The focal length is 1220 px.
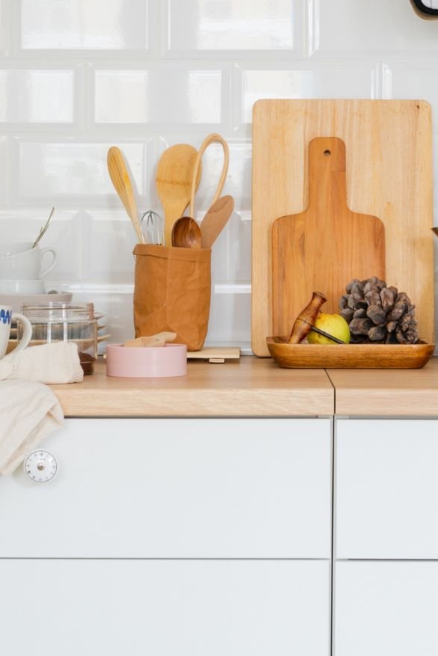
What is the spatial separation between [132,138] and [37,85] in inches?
7.1

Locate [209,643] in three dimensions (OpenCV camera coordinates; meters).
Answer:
(-0.01, 0.37, 1.49)

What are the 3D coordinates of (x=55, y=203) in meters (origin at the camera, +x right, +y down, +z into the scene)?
(-0.27, -0.21, 2.02)

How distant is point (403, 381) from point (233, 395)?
227 mm

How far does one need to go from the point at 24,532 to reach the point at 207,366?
1.30 feet

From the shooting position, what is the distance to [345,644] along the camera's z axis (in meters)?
1.49

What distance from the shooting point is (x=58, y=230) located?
203cm

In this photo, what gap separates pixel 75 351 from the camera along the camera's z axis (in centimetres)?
156

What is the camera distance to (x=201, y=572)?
149 cm

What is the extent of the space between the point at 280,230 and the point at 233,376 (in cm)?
39

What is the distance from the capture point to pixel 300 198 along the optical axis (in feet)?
6.42

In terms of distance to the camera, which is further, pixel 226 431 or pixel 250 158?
pixel 250 158

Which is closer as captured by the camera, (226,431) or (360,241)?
(226,431)

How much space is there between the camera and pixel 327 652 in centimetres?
149

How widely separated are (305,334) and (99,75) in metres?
0.60

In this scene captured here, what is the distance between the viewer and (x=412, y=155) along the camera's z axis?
1.94 meters

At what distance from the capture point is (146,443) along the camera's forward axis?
1.49 metres

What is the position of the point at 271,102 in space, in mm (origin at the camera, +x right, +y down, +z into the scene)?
(85, -366, 1958)

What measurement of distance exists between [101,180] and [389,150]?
48 centimetres

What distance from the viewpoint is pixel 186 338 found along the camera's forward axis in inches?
72.7
